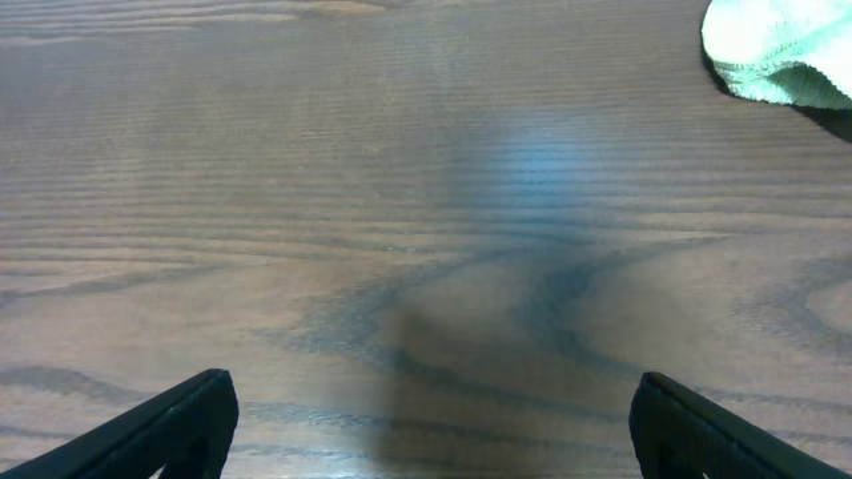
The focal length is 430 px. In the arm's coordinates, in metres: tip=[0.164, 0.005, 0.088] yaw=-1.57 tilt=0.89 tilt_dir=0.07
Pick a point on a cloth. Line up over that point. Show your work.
Cloth: pixel (776, 40)
Spot straight below the gripper: (446, 414)
Offset right in the image ≈ 0.185 m
Offset up in the image ≈ 0.191 m
Image right, in the arm's axes = (cos(yaw), sin(yaw)) = (cos(-1.57), sin(-1.57)) = (0.001, -1.000)
Image up, in the arm's axes = (-sin(yaw), cos(yaw)) = (1.000, 0.001)
Move = offset right × image right + offset up × image up = 0.185 × (0.001, -1.000) + 0.191 × (1.000, 0.001) = (0.191, -0.185) m
Target = tip + move = (0.164, 0.005) + (0.191, -0.185) = (0.355, -0.180) m
Distance to move = √(0.191² + (-0.185)²) = 0.266 m
Lined up before moving (within 0.02 m)? 0.266 ≥ 0.02, so no
